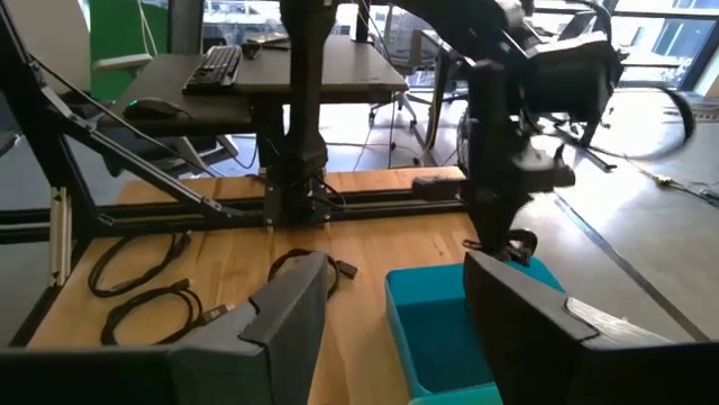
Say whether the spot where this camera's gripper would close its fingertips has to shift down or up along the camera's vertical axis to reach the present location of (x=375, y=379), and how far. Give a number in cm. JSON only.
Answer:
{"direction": "down", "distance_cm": 21.1}

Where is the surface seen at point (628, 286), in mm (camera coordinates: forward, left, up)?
(1853, -1346, -429)

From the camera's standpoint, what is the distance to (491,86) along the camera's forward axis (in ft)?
1.182

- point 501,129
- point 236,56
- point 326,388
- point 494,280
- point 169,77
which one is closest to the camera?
point 494,280

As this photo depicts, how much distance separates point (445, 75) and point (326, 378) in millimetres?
2565

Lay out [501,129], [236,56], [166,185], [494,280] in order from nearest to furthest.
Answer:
[494,280], [501,129], [166,185], [236,56]

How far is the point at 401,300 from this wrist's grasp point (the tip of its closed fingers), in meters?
0.478

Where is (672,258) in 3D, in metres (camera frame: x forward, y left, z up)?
(2.054, -1.743, -0.316)

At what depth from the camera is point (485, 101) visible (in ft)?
1.207

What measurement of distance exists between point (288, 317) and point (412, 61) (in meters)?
3.305

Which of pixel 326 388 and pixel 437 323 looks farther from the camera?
pixel 437 323

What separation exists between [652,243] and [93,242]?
8.777 feet

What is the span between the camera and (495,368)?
3.33 inches

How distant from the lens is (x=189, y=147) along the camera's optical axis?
1.459m

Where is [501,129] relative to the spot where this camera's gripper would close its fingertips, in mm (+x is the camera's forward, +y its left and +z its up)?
(266, -129, 94)

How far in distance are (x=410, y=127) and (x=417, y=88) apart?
1.395ft

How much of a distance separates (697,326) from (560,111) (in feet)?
6.563

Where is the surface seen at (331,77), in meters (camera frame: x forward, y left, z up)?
(1.018, 0.097, 0.352)

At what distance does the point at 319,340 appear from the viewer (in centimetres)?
9.3

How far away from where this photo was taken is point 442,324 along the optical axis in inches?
21.36

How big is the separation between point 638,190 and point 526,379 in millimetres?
3253

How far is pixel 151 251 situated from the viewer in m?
0.630

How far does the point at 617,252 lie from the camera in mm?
2073

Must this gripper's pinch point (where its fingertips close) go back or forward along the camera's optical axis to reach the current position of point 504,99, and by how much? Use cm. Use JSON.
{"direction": "forward", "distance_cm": 25.7}

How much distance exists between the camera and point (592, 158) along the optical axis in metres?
3.024

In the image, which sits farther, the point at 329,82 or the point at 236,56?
the point at 236,56

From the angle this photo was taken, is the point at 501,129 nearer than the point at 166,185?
Yes
